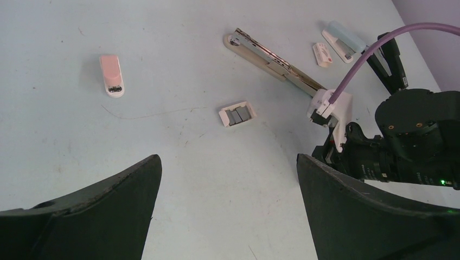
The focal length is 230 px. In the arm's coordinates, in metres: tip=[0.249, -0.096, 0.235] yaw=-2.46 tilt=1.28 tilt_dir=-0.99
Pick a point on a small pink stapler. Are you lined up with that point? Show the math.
Small pink stapler: pixel (114, 84)
Going straight down, the gripper lands at: (184, 197)
Gap right in the image ≈ -0.119 m
Gap up in the image ≈ 0.155 m
Image right, in the arm's axes = (cos(yaw), sin(yaw)) = (cos(-2.46), sin(-2.46)) = (-0.777, -0.630)
Image up, in the arm's axes = (-sin(yaw), cos(yaw)) = (0.630, -0.777)
Move = gap right * image right + gap up * image up = -0.119 * (-0.777, -0.630) + 0.155 * (0.630, -0.777) = (0.190, -0.045) m
Target = tip + move = (0.249, -0.096) + (0.190, -0.045) = (0.439, -0.141) m
Distance to move = sqrt(0.190^2 + (-0.045)^2) = 0.195 m
Lined up (within 0.02 m)? 0.195 >= 0.02, so no
